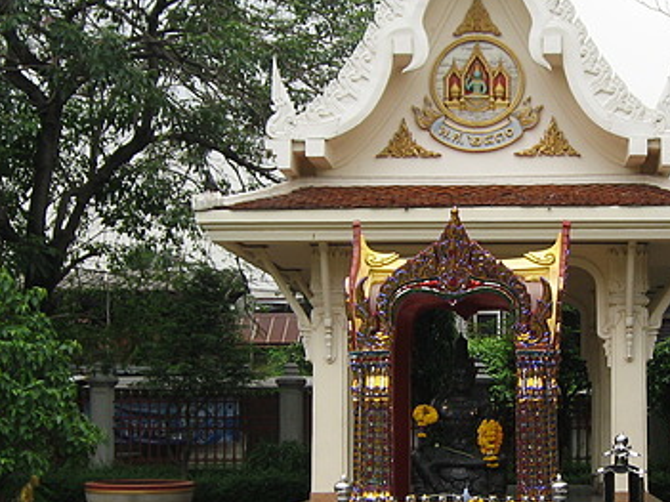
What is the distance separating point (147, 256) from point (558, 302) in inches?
420

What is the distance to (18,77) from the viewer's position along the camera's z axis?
1657 centimetres

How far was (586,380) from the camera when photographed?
17309 mm

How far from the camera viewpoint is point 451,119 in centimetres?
1234

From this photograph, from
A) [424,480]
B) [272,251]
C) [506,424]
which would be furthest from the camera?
[506,424]

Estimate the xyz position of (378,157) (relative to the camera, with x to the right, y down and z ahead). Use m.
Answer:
(0.39, -0.83, 12.38)

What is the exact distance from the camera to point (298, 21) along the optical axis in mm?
16376

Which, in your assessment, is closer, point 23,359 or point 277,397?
point 23,359

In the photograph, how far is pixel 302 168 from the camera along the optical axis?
12.4 metres

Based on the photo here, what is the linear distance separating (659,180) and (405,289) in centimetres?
372

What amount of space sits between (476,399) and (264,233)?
226 cm

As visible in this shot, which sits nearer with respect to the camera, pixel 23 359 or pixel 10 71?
pixel 23 359

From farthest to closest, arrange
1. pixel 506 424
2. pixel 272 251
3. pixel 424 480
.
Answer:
pixel 506 424, pixel 272 251, pixel 424 480

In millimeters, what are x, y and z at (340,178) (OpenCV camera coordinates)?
(57, -642, 12359)

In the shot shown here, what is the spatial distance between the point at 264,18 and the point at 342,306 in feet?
18.0

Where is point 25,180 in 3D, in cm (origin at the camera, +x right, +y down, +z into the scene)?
(-391, -90, 1827)

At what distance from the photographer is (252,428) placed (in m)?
18.6

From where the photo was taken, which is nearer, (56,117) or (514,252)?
(514,252)

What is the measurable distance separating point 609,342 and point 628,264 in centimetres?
71

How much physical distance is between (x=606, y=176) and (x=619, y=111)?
1.99ft

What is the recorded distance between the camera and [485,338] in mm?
18059

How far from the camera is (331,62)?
16180 mm

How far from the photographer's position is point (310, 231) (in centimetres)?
1154
